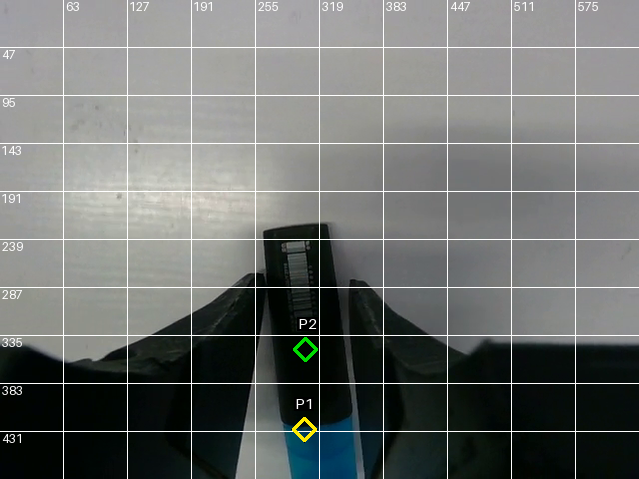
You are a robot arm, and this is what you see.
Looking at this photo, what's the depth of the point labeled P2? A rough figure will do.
about 14 centimeters

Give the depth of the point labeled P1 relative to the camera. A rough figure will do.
about 14 centimeters

